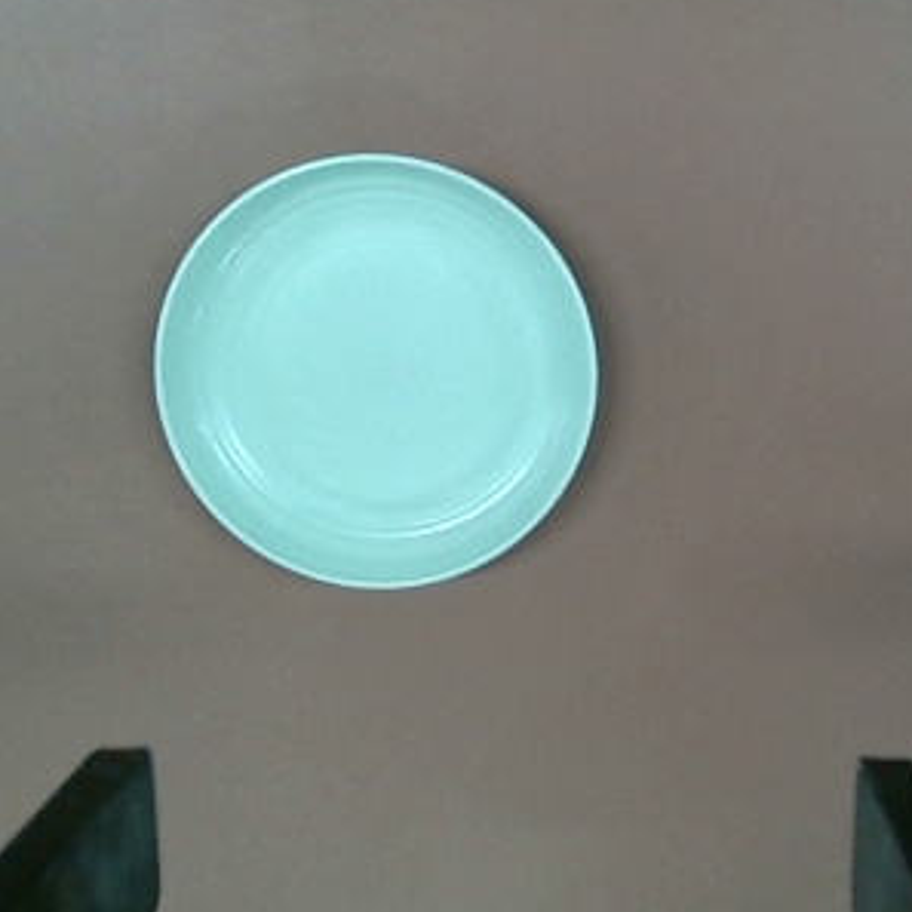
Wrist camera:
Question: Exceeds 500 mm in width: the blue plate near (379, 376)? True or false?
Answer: false

